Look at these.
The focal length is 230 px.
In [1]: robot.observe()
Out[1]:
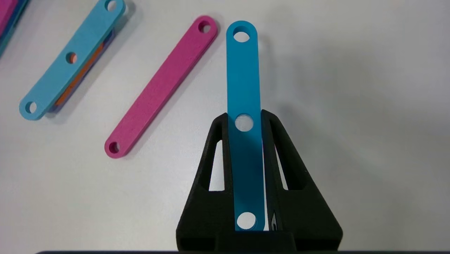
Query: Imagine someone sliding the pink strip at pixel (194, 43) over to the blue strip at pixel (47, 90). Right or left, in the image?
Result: left
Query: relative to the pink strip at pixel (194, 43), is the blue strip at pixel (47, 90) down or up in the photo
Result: down
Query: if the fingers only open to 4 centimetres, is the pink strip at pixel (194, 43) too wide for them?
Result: no
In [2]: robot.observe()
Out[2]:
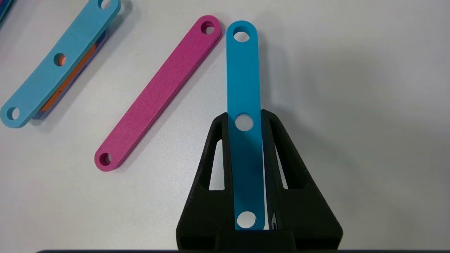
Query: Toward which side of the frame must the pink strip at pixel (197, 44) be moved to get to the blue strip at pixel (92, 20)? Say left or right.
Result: left
